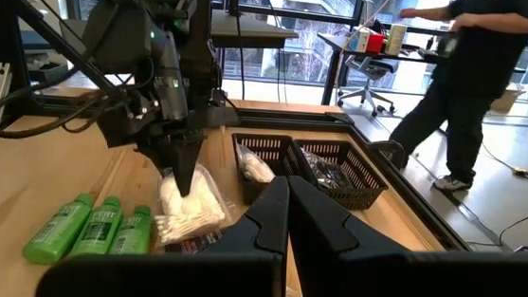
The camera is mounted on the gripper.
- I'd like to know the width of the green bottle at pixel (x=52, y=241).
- 1.5 in
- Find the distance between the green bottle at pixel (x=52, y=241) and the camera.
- 13.2 in
